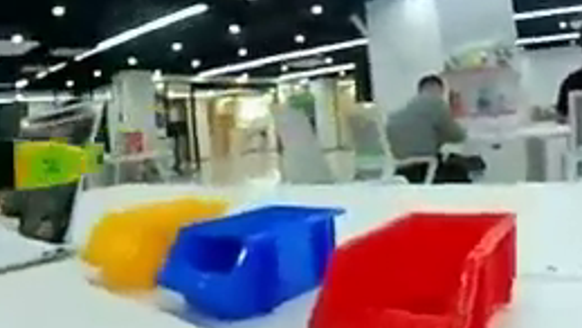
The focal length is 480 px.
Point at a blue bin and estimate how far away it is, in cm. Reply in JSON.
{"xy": [248, 261], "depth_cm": 41.4}
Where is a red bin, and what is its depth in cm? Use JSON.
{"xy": [416, 288], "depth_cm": 41.4}
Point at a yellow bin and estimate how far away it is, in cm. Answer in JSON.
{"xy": [133, 239], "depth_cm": 53.1}
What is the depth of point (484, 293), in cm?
29.1
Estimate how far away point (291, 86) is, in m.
5.09
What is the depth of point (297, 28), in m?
5.18
